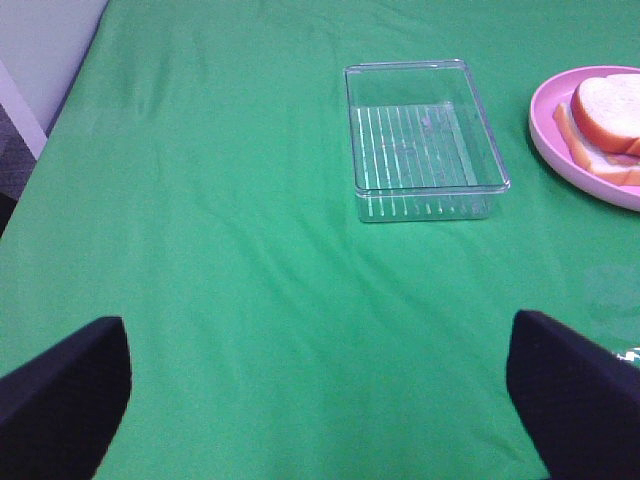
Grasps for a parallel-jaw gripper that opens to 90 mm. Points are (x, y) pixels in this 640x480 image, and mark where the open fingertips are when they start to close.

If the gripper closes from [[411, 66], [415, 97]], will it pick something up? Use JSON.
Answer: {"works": true}

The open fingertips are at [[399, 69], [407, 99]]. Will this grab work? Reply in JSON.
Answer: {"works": true}

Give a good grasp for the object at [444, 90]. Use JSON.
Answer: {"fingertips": [[450, 125], [486, 103]]}

